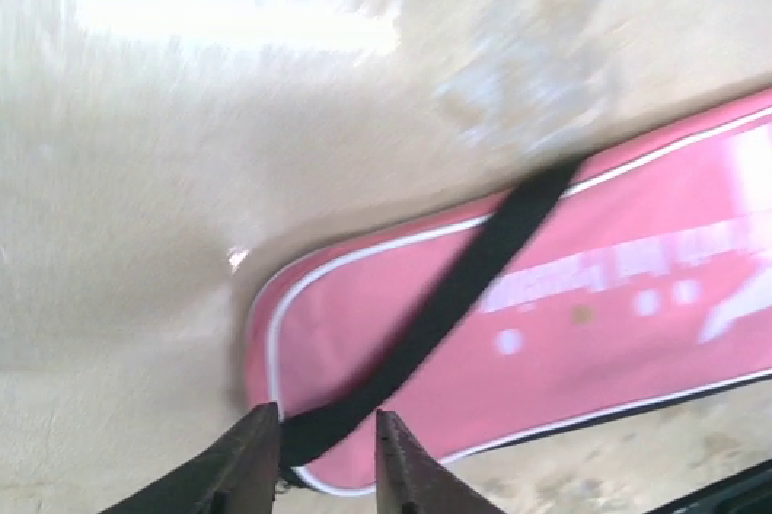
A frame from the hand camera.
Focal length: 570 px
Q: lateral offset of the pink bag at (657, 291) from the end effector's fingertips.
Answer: right 14.6 cm
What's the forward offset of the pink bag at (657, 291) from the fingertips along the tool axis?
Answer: 10.0 cm
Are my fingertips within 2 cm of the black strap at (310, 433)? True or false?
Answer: false
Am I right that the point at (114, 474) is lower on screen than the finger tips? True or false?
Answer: true
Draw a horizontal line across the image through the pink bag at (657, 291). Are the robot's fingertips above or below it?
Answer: below
